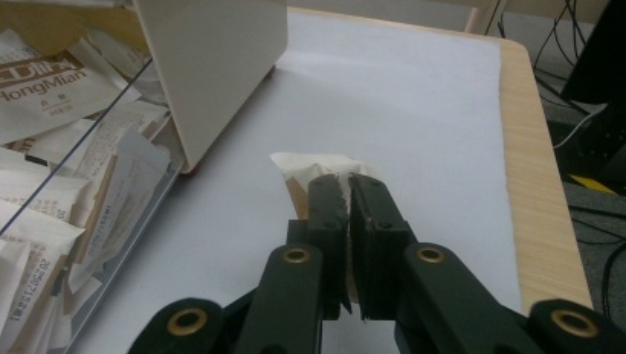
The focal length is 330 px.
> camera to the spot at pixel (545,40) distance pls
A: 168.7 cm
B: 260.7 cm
A
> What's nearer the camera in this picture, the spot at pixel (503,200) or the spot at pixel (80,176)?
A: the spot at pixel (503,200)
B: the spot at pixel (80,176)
B
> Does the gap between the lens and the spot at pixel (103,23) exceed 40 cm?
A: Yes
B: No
B
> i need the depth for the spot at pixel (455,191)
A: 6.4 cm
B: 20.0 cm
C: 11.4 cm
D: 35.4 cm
B
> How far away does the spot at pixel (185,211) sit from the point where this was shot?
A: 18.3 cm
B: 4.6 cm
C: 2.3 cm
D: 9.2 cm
A
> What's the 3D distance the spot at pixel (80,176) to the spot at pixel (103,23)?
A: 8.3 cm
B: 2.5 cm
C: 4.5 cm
A
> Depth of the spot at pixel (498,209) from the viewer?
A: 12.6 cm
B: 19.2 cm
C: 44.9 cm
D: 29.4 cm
B
